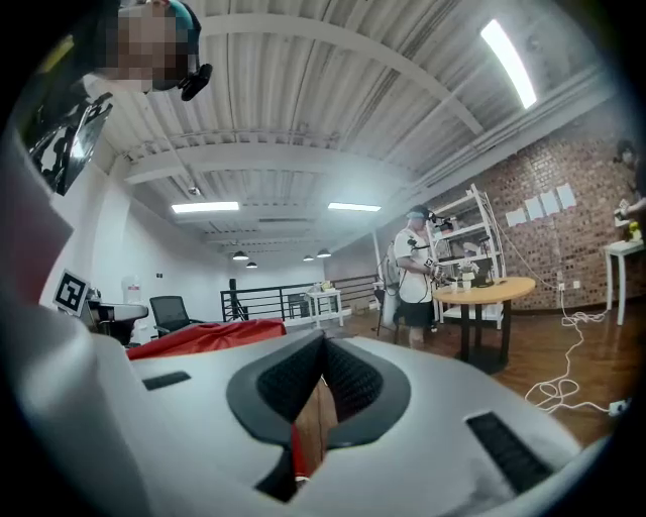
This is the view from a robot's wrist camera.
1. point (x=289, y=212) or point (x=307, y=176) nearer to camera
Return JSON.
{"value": "point (x=307, y=176)"}
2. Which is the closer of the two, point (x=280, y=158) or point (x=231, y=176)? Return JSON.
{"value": "point (x=280, y=158)"}
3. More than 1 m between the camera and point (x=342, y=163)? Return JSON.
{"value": true}
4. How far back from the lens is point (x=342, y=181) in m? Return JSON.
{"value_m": 2.93}
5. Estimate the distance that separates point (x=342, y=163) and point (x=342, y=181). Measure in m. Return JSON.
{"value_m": 0.85}
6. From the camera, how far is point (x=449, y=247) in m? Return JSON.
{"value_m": 2.38}
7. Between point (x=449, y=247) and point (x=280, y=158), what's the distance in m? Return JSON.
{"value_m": 3.23}
